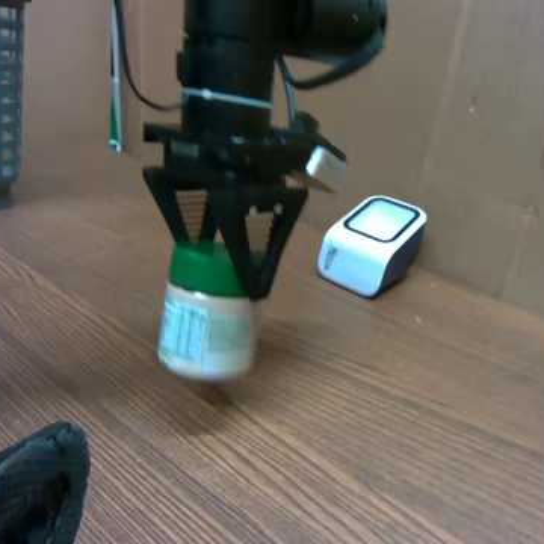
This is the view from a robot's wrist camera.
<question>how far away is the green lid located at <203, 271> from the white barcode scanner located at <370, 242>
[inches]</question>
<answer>11.4 in</answer>
